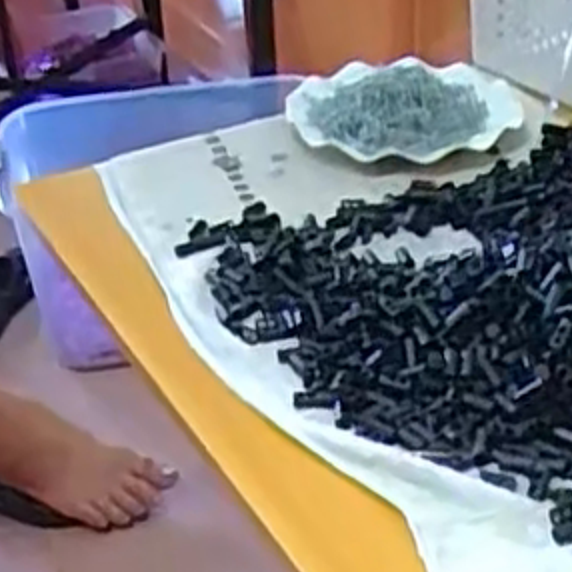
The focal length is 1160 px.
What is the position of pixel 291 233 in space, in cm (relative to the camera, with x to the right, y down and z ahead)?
(0.3, -3.6, 78.4)

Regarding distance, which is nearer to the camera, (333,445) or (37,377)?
(333,445)

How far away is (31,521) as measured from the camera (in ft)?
4.098

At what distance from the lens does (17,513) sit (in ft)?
4.084

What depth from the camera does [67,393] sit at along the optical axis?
1484mm

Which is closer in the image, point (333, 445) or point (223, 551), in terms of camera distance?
point (333, 445)

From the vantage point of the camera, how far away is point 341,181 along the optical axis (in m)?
0.843

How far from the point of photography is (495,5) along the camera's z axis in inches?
39.81

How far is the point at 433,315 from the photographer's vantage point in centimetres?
66.3

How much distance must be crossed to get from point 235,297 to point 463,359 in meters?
0.161

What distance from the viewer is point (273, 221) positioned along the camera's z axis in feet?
2.608

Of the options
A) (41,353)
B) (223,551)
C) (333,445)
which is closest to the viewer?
(333,445)

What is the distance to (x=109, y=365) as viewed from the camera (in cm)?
144.5

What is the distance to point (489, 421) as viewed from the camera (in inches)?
23.91

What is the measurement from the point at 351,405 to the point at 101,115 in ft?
3.281

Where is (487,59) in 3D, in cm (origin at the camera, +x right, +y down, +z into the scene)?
(18.0, -20.3, 103.8)

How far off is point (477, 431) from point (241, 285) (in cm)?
19.9

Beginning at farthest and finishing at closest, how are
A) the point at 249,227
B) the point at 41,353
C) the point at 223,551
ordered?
the point at 41,353
the point at 223,551
the point at 249,227

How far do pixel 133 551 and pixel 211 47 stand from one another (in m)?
1.247

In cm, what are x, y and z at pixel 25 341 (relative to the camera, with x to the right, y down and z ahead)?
(-33.1, 7.0, 147.7)

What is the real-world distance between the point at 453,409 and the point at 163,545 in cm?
69.7

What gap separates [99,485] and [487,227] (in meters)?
0.627

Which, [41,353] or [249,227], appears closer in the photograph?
[249,227]
